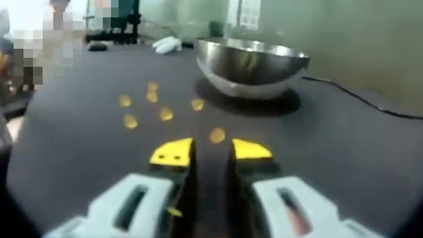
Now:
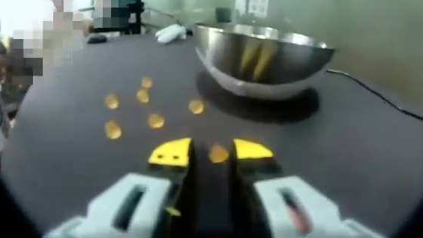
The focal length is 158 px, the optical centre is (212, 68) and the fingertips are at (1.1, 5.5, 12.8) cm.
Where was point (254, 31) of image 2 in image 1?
[244, 45]
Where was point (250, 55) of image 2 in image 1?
[241, 63]
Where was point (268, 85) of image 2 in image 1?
[256, 86]
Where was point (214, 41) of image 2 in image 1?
[212, 52]
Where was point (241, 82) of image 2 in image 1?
[234, 84]
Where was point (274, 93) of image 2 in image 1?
[260, 93]
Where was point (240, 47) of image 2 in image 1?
[233, 57]
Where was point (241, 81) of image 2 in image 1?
[234, 83]
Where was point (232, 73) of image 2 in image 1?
[227, 77]
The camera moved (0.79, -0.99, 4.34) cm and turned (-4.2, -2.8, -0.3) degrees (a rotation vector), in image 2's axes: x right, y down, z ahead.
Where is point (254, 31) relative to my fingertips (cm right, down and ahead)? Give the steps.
Same point in image 1: (244, 45)
Lens distortion: small
Without the rotation = (244, 45) rotated by (4.2, 2.8, 0.3) degrees = (253, 33)
Parallax in y = 33 − 31 = 2 px, too small to triangulate
Depth by eye ≈ 27.8 cm
Right of the camera ≈ 7.7 cm
Down from the camera ≈ -6.7 cm
Offset = (right, down, depth) − fingertips = (7.7, -6.7, 27.8) − (1.1, 5.5, 12.8) = (6.6, -12.2, 15.0) cm
Would closing now pinch that exact spot? no
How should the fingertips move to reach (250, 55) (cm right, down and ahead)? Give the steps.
Same point in image 1: (241, 63)
Lens distortion: small
Without the rotation = (241, 63) rotated by (4.2, 2.8, 0.3) degrees = (249, 51)
Parallax in y = 51 − 55 = -4 px, too small to triangulate
Depth by eye ≈ 13.4 cm
Right of the camera = (x − centre x) × depth ÷ focal length = (250 − 212) × 13.4 ÷ 158 = 3.2 cm
Down from the camera = (y − centre y) × depth ÷ focal length = (55 − 68) × 13.4 ÷ 158 = -1.1 cm
Offset = (right, down, depth) − fingertips = (3.2, -1.1, 13.4) − (1.1, 5.5, 12.8) = (2.1, -6.6, 0.6) cm
Would closing now pinch that exact spot? no
